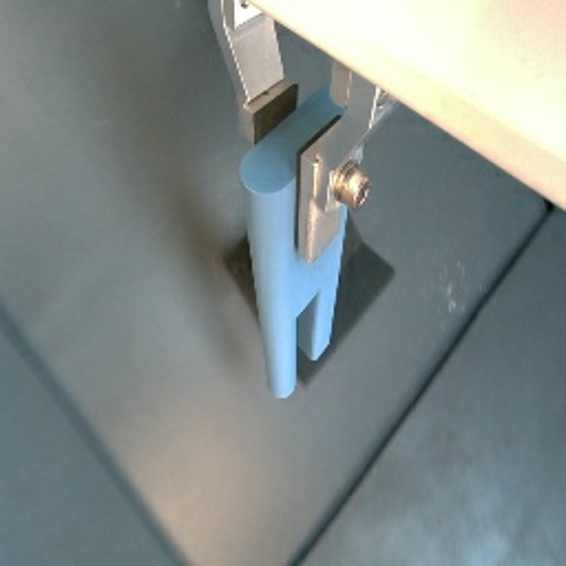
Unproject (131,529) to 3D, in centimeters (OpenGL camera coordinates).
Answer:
(-11.7, -15.0, -27.6)

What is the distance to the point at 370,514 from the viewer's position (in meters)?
0.346

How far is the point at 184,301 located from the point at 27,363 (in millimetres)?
118

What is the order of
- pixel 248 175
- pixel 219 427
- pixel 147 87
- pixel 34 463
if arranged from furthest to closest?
pixel 219 427 > pixel 147 87 > pixel 34 463 > pixel 248 175

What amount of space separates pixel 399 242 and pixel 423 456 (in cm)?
17.1

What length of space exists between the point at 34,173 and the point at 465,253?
1.411 ft

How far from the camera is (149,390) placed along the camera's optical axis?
0.945 ft

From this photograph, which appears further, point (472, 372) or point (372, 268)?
point (472, 372)

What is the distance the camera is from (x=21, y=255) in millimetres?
251

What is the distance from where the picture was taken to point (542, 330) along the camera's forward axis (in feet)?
1.263

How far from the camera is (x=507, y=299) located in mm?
405

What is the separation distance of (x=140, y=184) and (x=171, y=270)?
58 mm

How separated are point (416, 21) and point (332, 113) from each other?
68 mm

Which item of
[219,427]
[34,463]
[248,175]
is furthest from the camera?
[219,427]

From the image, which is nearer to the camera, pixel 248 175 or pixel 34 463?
pixel 248 175

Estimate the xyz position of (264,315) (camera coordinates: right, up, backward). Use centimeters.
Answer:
(-0.6, -1.2, -17.8)

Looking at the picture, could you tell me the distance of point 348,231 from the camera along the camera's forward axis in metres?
0.339

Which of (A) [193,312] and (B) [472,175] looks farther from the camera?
(B) [472,175]

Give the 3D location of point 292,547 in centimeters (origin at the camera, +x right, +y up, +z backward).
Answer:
(1.6, -19.9, -34.4)

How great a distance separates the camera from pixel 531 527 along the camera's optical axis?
32.0 cm

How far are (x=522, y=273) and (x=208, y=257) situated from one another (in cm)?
37.6

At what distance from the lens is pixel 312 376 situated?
0.301 m

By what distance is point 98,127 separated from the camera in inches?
10.44
